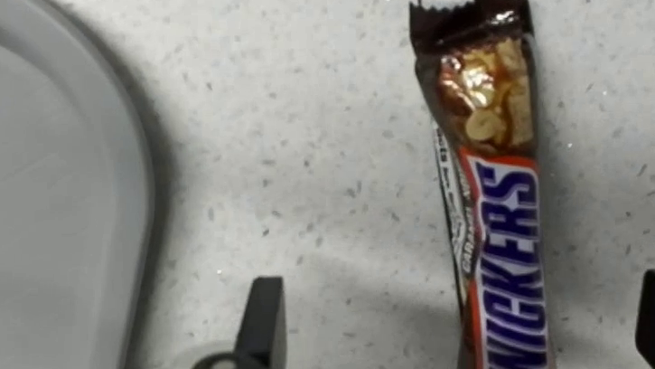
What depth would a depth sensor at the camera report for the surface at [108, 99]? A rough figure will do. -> About 18 cm.
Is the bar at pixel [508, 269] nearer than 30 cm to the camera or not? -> Yes.
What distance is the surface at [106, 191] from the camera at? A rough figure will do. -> About 20 cm.
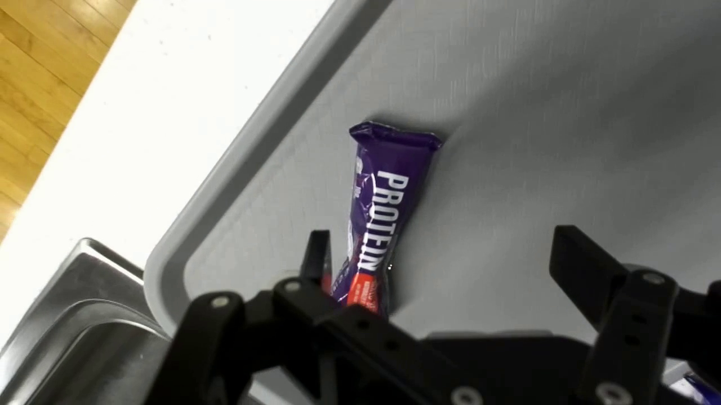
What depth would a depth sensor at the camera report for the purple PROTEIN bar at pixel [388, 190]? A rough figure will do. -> About 22 cm.
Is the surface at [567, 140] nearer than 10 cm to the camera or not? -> No.
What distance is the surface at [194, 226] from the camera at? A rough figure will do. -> About 25 cm.
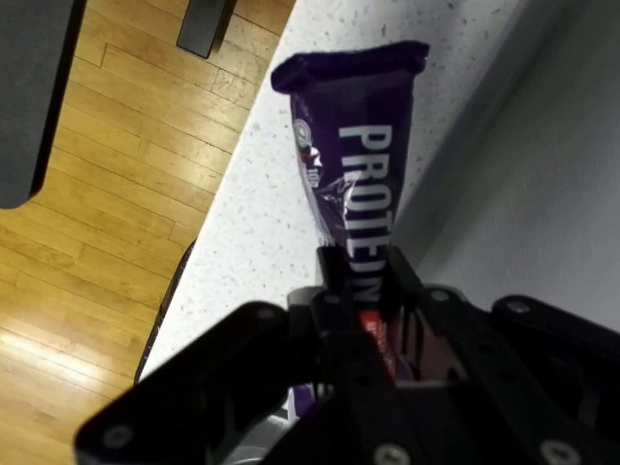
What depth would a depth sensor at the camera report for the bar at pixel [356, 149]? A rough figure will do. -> About 14 cm.
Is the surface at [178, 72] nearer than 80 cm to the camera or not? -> No.
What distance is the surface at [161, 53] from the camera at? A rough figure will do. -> About 105 cm.
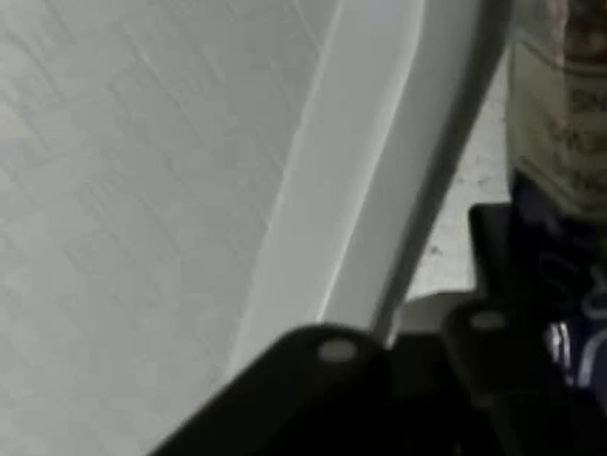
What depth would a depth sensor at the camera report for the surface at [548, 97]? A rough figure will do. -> About 14 cm.
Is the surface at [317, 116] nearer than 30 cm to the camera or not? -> Yes.
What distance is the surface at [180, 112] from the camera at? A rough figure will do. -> About 18 cm.
